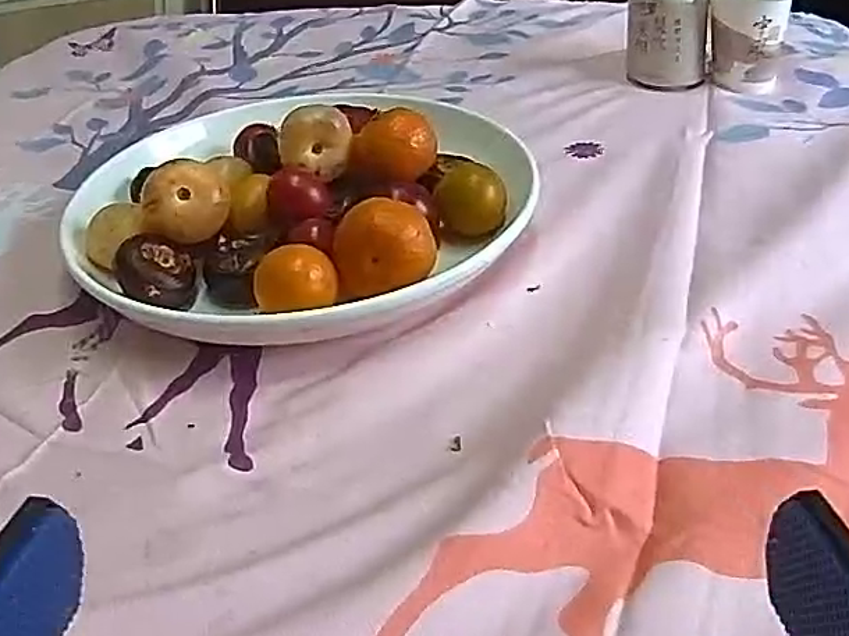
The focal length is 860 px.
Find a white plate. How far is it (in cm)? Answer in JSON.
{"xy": [464, 134], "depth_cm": 51.2}
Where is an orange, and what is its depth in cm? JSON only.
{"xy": [387, 247], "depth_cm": 37.8}
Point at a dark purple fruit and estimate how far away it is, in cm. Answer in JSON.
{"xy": [155, 272], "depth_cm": 38.7}
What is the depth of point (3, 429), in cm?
34.0
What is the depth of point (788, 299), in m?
0.386
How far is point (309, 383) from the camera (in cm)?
36.2
